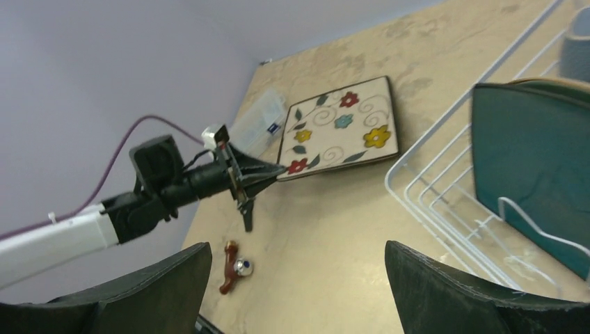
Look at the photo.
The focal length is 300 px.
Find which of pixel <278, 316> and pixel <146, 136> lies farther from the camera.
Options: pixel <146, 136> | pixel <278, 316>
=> pixel <146, 136>
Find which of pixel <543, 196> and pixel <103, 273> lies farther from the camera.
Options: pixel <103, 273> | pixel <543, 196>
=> pixel <103, 273>
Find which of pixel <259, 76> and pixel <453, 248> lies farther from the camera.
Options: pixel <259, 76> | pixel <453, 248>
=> pixel <259, 76>
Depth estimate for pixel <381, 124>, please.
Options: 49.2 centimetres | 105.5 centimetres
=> 49.2 centimetres
